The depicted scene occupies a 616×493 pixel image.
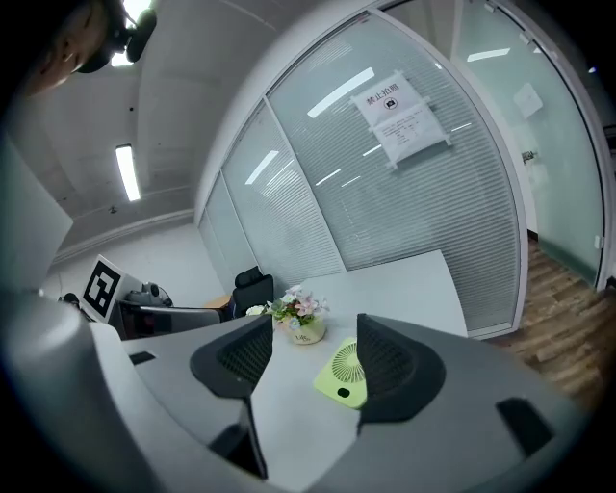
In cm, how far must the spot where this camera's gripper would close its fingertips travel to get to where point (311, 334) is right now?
40.8

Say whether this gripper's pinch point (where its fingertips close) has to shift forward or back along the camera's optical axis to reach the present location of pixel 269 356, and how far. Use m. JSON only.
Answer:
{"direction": "back", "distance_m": 0.026}

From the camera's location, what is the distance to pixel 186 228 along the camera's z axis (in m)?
2.902

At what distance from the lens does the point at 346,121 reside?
2.318 ft

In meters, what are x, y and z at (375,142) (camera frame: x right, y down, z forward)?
(0.356, -0.553, 0.664)

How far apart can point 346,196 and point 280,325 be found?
30.45 inches

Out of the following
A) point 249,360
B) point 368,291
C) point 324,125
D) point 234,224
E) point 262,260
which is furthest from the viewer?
point 234,224

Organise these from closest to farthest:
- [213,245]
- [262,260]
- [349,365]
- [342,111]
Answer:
[349,365] → [342,111] → [262,260] → [213,245]

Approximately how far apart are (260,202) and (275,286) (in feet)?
3.057

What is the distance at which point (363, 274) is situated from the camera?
802mm

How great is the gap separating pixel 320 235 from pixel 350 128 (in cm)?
72.1

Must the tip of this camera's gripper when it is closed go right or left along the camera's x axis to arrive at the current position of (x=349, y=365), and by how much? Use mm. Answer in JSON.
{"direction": "right", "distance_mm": 93}

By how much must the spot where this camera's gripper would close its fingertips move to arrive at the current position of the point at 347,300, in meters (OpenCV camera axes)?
(0.172, 0.199, 0.507)

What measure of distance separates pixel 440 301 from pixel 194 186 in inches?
147.93

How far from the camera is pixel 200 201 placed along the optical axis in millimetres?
2400

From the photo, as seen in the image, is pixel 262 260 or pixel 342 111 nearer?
pixel 342 111

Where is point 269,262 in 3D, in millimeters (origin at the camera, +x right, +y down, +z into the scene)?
(-452, 197, 1542)

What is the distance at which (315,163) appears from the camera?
91.2 centimetres

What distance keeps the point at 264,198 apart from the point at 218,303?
1549 millimetres

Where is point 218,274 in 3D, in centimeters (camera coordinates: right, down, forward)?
(-208.3, 69.7, 296.3)

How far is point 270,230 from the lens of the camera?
1372 mm

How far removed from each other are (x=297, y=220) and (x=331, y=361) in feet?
3.205

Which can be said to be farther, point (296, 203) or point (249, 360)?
point (296, 203)

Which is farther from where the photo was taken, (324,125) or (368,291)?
(324,125)

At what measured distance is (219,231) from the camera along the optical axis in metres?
2.182

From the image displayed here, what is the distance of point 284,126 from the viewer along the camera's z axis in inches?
37.25

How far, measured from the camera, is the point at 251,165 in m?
1.282
